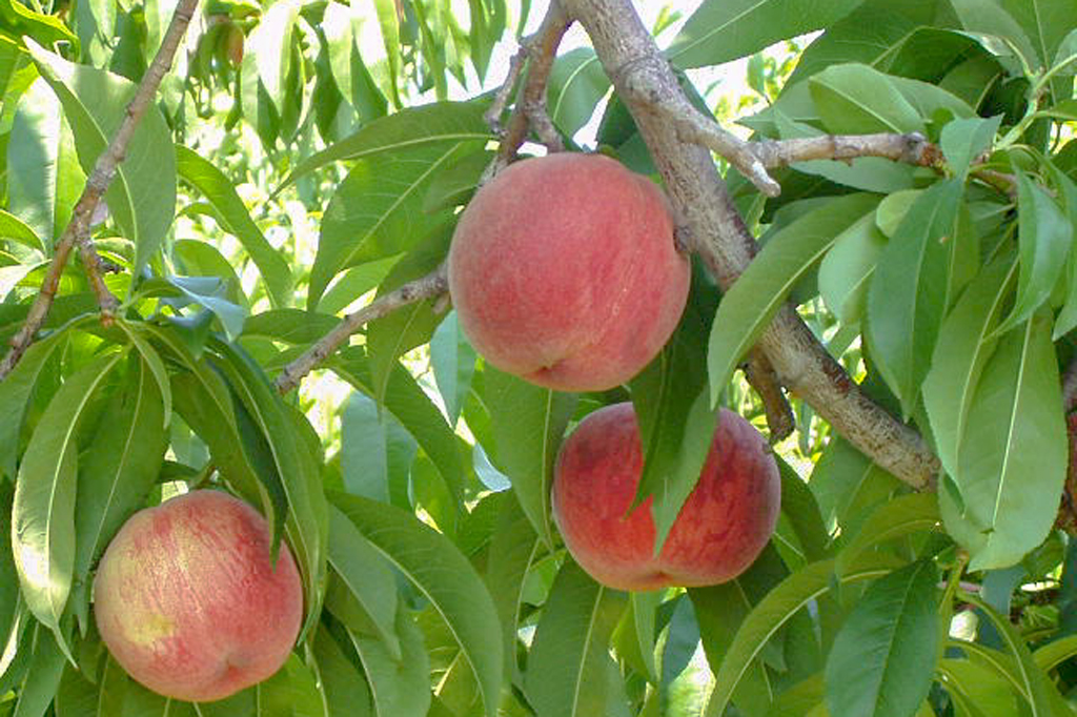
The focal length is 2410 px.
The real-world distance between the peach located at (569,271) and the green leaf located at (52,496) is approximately 0.196m.
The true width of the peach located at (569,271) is 0.077m.
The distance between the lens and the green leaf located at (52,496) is 0.818m.
